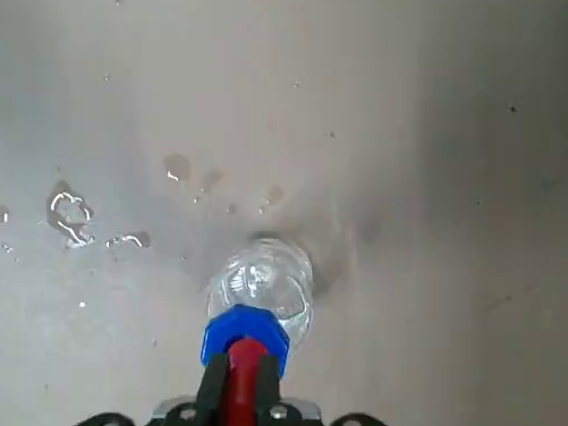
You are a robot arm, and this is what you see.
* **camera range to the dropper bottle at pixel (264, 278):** 9 inches.
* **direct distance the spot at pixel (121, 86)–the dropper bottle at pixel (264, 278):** 6 inches.
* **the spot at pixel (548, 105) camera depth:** 10 inches.
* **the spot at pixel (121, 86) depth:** 11 inches.
